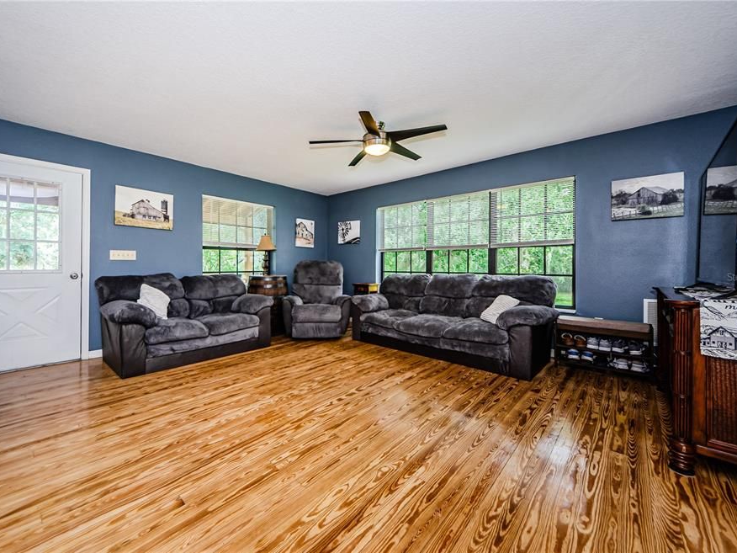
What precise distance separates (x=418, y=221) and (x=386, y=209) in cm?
74

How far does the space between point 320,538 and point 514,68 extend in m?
3.19

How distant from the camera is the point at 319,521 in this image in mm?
1352

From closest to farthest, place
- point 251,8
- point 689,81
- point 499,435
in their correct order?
point 251,8, point 499,435, point 689,81

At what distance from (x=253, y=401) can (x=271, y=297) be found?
200 cm

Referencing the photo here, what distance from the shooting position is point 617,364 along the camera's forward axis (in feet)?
11.1

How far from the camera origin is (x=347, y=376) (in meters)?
3.15

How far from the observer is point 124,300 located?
11.2 ft

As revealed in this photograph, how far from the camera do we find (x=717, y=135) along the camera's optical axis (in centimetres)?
333

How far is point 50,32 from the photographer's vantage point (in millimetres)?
1873

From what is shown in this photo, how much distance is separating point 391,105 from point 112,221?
3.62 m

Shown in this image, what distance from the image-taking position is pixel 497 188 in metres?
4.60

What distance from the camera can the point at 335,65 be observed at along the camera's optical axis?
2.35 meters

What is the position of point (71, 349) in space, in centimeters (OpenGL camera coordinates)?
(-346, -85, -340)

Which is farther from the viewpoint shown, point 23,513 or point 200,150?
point 200,150

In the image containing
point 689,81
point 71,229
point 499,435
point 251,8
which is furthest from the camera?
point 71,229

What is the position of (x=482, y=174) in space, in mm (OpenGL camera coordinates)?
(1604, 1471, -4733)

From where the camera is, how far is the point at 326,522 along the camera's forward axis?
1350 millimetres

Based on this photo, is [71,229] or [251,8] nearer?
[251,8]

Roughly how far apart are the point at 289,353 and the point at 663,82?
4.39 meters

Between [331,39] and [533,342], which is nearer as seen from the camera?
[331,39]

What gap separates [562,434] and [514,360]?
1120mm

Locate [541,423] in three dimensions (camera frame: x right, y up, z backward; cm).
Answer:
(119, -103, -234)
